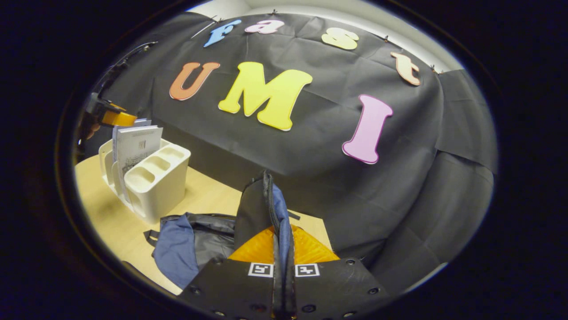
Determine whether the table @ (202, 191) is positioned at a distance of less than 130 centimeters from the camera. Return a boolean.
True
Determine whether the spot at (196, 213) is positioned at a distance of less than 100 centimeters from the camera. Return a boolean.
True
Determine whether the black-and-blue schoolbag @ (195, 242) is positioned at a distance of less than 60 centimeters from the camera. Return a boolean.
True
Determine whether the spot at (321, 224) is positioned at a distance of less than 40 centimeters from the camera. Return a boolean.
False
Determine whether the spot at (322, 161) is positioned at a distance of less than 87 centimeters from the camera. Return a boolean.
True
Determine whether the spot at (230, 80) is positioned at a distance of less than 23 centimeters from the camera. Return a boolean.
False
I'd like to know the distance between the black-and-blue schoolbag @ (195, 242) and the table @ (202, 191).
31.1 centimeters.
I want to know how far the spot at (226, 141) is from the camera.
57.6 centimeters.
